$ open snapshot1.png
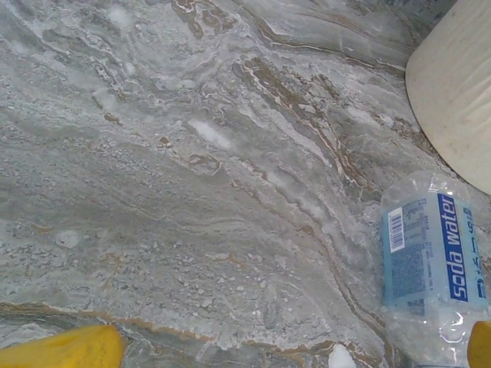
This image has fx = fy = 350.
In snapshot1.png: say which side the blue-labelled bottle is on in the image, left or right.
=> right
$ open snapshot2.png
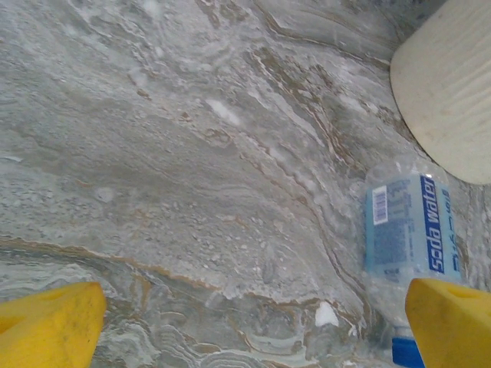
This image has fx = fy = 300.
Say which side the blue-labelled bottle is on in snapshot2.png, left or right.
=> right
